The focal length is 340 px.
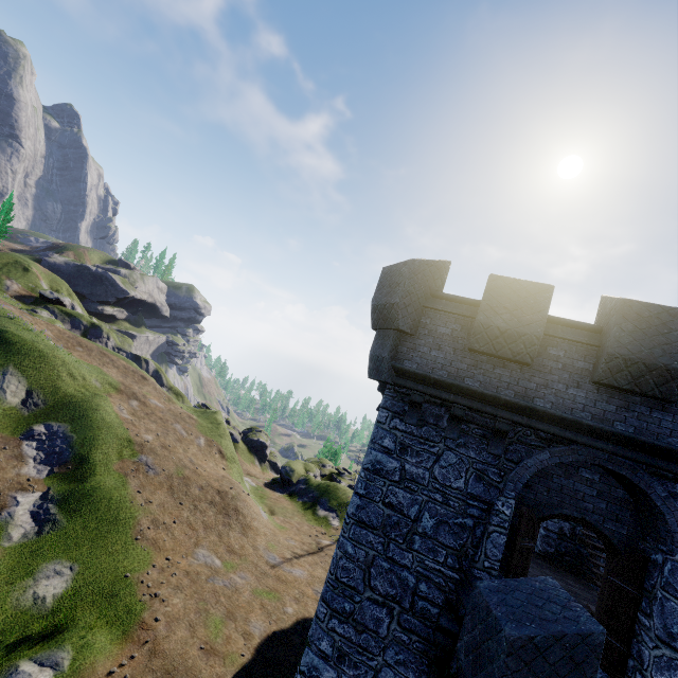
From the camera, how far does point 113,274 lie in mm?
69375

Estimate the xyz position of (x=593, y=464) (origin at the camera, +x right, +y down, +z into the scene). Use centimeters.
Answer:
(605, 298, 805)

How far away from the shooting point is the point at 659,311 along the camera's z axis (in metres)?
6.74

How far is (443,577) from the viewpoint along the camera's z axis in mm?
7676

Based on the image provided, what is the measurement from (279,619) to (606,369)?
70.1ft

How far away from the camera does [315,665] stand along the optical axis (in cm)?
805

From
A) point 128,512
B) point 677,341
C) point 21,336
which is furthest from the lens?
point 21,336

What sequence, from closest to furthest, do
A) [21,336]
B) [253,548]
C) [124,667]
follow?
[124,667] < [253,548] < [21,336]

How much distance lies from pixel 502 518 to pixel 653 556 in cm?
309

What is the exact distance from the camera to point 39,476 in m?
23.2

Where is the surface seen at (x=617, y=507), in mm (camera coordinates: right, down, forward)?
(6521, 3962, 7949)

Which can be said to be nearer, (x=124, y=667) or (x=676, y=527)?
(x=676, y=527)

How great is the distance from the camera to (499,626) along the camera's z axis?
192 inches

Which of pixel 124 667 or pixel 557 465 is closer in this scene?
pixel 557 465

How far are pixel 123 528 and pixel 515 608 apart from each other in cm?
2430

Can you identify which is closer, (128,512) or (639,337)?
(639,337)

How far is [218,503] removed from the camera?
90.0 feet

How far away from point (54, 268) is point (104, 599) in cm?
6753

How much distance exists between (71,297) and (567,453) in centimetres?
7425

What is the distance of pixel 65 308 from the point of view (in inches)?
2012

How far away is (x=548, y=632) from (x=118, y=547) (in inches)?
936

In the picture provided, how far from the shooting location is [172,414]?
3766 centimetres

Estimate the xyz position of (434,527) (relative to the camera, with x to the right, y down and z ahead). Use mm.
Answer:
(2248, 4409, 7949)
